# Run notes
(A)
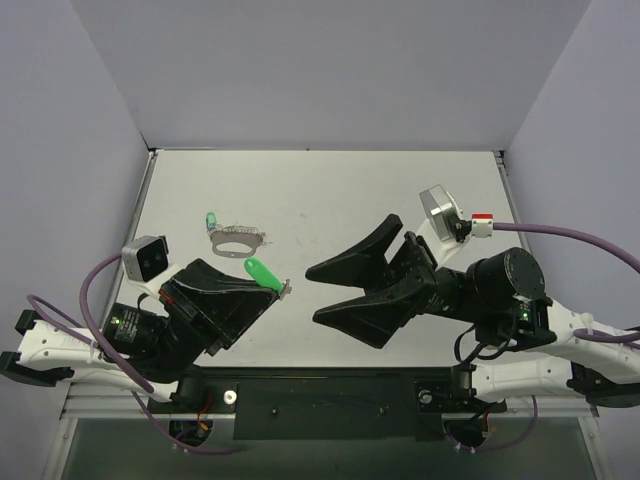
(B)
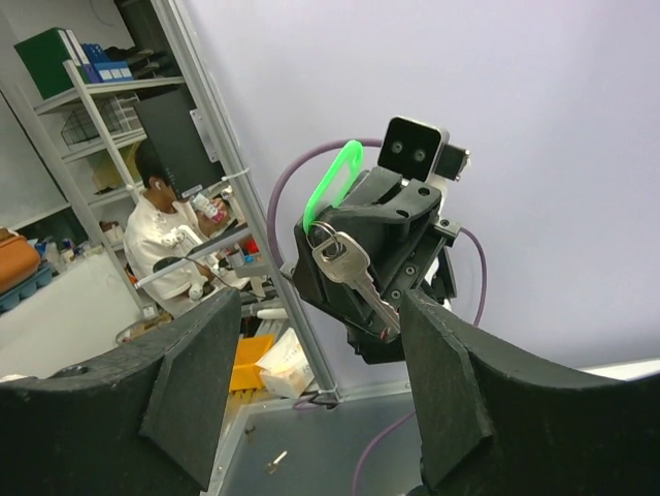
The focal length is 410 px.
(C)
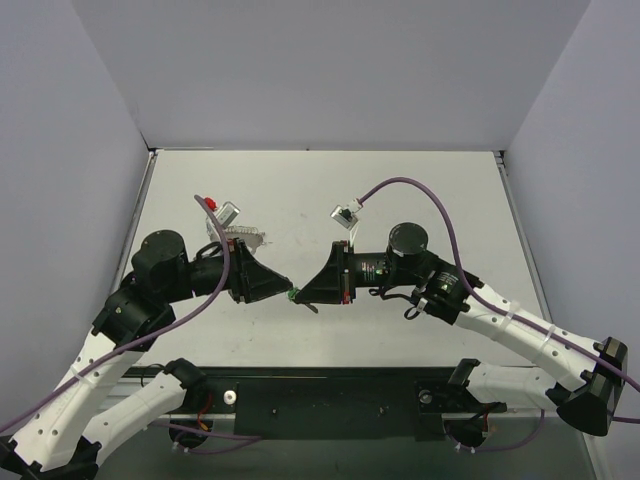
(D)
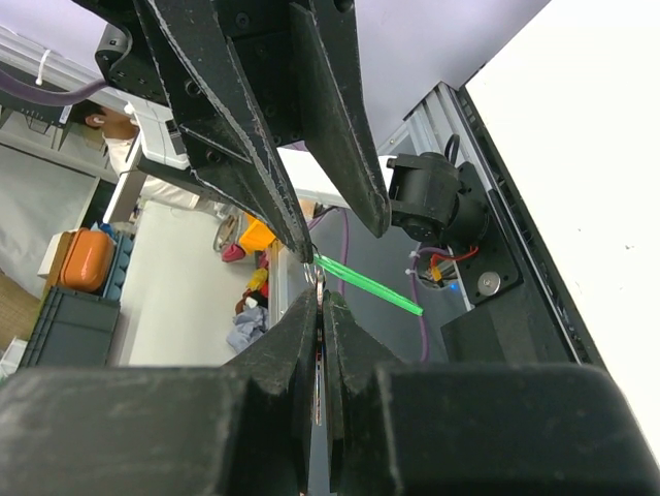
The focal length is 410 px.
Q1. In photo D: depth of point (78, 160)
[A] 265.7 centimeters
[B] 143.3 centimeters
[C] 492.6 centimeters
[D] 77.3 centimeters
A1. [A] 265.7 centimeters

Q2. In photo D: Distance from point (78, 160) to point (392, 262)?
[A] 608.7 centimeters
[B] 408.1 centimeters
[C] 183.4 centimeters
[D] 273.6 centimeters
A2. [D] 273.6 centimeters

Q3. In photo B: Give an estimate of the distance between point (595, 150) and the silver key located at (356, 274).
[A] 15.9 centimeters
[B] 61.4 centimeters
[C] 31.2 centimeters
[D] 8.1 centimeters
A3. [B] 61.4 centimeters

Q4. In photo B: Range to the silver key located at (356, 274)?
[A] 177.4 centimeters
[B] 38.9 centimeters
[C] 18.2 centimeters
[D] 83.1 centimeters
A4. [C] 18.2 centimeters

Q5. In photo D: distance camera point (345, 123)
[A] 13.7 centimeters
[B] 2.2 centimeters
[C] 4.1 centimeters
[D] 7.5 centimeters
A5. [A] 13.7 centimeters

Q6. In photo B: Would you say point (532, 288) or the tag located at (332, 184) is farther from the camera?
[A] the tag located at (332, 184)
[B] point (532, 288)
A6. [B] point (532, 288)

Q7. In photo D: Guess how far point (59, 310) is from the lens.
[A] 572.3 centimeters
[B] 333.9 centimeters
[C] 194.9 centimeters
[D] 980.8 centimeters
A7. [C] 194.9 centimeters

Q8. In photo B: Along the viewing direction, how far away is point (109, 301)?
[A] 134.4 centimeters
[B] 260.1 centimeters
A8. [B] 260.1 centimeters

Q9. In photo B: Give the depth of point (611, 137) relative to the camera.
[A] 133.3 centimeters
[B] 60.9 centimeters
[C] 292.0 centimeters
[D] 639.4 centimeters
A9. [B] 60.9 centimeters

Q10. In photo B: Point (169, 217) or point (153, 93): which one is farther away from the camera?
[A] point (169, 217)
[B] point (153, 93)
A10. [B] point (153, 93)

